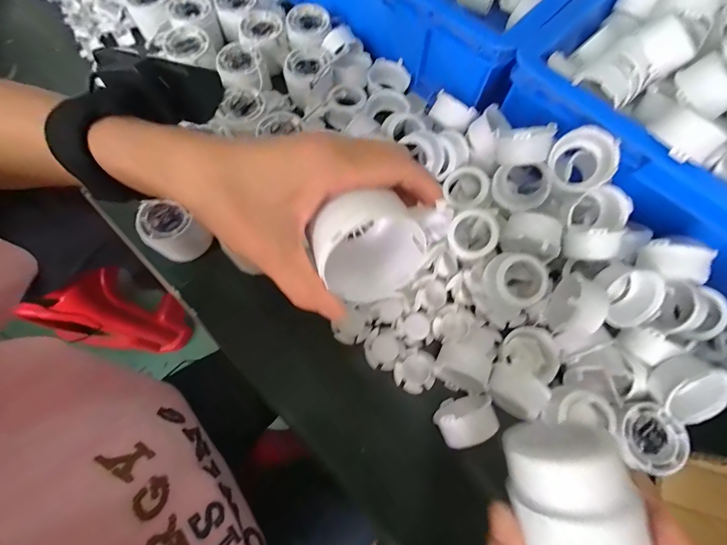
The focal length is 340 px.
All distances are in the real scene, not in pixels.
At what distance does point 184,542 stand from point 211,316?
0.758ft

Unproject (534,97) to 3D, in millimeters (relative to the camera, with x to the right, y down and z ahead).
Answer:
(171, -174, 339)

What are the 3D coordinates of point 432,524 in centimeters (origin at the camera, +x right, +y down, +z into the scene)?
(6.9, 25.3, 34.2)

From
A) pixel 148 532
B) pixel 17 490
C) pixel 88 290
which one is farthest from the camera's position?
pixel 88 290

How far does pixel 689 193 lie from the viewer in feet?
0.96

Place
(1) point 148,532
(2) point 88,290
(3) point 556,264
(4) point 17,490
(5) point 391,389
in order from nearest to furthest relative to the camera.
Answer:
(4) point 17,490 → (1) point 148,532 → (3) point 556,264 → (5) point 391,389 → (2) point 88,290

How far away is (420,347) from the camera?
35.6 cm

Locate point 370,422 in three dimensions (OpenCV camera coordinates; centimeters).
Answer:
(0.9, 18.5, 42.0)

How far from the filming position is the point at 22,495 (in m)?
0.16

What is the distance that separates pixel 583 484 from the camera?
14.6 centimetres

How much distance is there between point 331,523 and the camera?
46.1 centimetres

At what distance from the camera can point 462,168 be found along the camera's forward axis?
1.222ft

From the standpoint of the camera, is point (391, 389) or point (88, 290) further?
point (88, 290)

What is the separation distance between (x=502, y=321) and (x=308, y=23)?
16.98 inches

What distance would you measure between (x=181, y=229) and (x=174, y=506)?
0.23 meters

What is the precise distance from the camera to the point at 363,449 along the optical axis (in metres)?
0.41

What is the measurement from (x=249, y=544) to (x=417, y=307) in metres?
0.24

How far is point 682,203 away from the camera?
30.2 centimetres

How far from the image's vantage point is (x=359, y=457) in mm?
404

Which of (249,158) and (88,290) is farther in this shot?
(88,290)

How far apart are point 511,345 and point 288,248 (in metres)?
0.27

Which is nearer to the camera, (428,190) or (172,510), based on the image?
(428,190)

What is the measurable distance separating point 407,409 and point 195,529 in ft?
0.83
